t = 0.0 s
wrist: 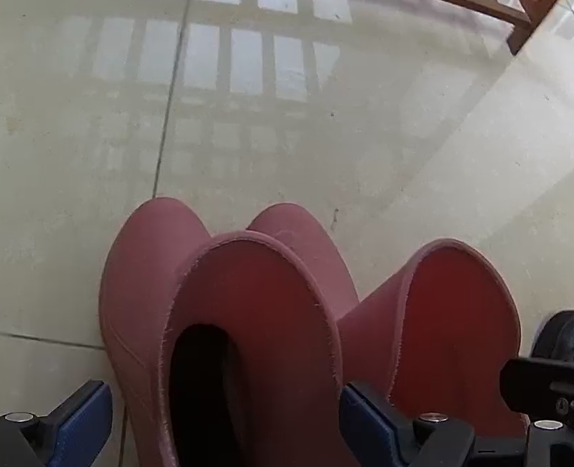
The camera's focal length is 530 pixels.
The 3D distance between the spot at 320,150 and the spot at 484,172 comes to 175mm.
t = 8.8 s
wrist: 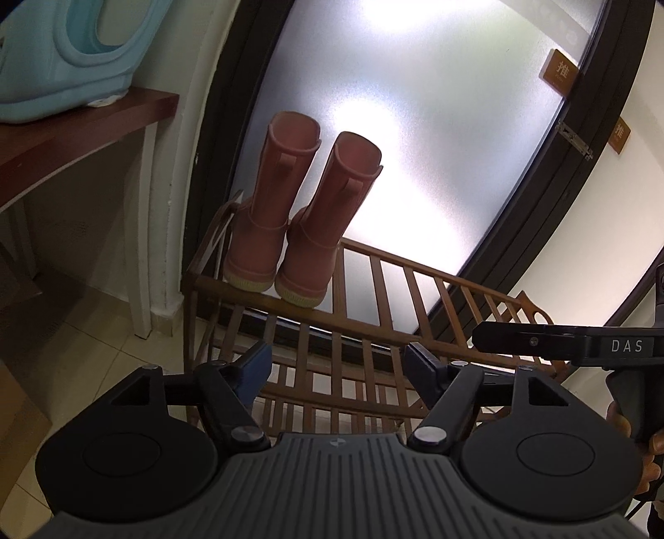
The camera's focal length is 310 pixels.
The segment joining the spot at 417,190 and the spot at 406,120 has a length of 191mm.
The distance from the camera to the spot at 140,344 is 903mm.
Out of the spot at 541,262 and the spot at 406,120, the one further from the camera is the spot at 541,262.
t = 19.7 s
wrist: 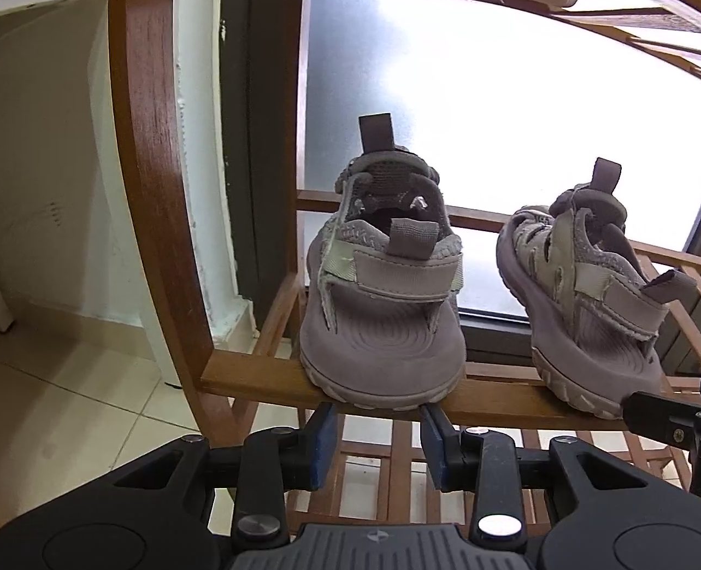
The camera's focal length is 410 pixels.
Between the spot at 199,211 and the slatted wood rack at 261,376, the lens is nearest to the slatted wood rack at 261,376.
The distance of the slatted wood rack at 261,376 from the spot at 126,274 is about 627mm.
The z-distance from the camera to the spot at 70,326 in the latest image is 793mm.
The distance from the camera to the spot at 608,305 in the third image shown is 152mm.
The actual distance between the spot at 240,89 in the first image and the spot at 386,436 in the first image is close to 403mm.
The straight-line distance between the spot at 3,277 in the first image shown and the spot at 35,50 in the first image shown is 225mm.
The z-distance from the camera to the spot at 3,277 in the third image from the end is 337mm.
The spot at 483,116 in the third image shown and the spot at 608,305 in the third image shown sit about 488mm from each other.
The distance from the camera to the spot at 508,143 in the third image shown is 572mm.
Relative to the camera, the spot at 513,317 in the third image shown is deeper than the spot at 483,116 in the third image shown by 223mm.
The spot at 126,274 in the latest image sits 686mm from the camera.
